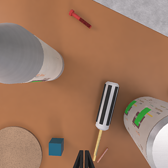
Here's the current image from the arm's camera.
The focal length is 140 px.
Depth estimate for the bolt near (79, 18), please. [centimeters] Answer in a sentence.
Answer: The range from the camera to the bolt near (79, 18) is 23.1 cm.
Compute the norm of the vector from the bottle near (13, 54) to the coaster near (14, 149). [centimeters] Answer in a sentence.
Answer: From the bottle near (13, 54) to the coaster near (14, 149) it is 21.7 cm.
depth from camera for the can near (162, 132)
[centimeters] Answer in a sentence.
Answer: Looking through the camera, the can near (162, 132) is about 13.0 cm away.
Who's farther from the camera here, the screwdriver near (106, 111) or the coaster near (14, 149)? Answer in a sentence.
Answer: Between the screwdriver near (106, 111) and the coaster near (14, 149), the more distant from the lens is the coaster.
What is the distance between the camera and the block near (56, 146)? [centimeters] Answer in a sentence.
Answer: In this image, the depth of the block near (56, 146) is roughly 23.0 cm.
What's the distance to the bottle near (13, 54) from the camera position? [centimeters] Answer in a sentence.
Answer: The distance between the lens and the bottle near (13, 54) is 10.5 cm.
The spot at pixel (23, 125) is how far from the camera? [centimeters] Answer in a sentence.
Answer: The depth of the spot at pixel (23, 125) is 25.4 cm.
